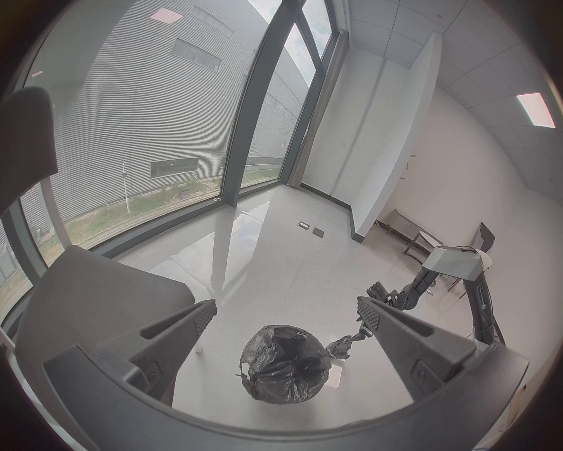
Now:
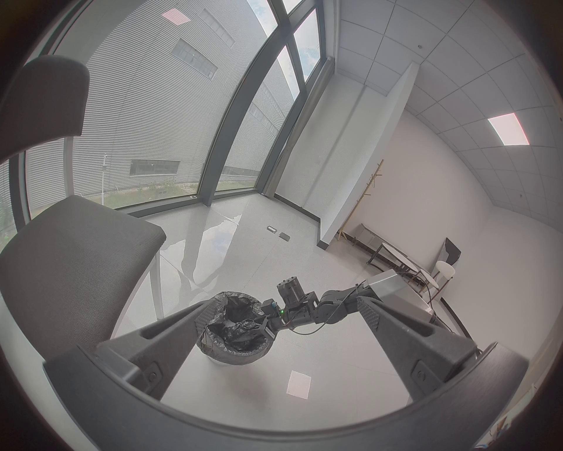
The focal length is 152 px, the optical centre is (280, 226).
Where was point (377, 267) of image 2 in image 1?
[413, 257]
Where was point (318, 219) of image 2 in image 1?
[349, 207]
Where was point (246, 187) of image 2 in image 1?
[270, 178]
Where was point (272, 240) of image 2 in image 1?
[306, 238]
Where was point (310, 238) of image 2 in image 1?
[343, 230]
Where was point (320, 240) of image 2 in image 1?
[355, 233]
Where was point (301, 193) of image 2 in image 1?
[328, 180]
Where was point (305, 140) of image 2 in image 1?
[328, 122]
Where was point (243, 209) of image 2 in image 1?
[270, 205]
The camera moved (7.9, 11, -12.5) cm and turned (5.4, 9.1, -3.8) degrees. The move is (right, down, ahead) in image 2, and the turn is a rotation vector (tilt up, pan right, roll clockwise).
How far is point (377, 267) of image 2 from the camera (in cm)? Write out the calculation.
Match in image 1: (413, 257)
Lens distortion: too large to triangulate
Depth ~ 232.3 cm
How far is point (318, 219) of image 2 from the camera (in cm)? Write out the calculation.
Match in image 1: (349, 207)
Lens distortion: small
Corrected for the turn = (349, 207) rotated by (-5.4, -9.1, 3.8) degrees = (322, 226)
Shift in y = 226 - 219 = 7 px, too small to triangulate
Depth ~ 301.1 cm
